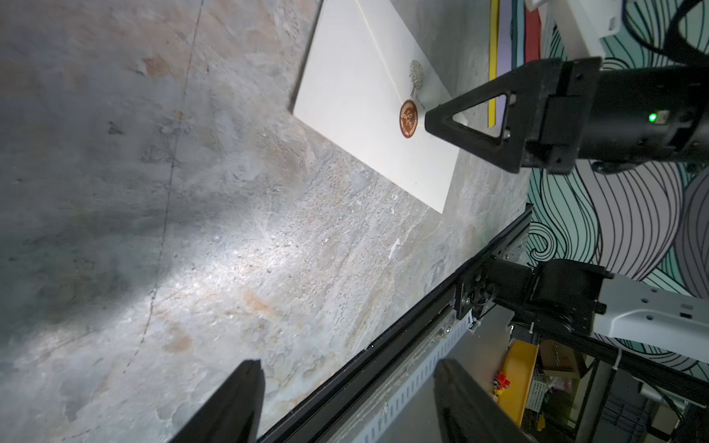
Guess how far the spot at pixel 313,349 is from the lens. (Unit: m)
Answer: I'd estimate 0.205 m.
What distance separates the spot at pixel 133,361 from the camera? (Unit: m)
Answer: 0.120 m, roughly.
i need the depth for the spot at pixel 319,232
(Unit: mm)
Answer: 187 mm.
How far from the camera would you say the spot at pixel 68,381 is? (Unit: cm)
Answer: 10.5 cm.
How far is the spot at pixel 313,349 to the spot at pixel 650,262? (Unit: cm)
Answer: Around 72.3 cm.
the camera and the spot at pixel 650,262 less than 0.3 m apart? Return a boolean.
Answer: false
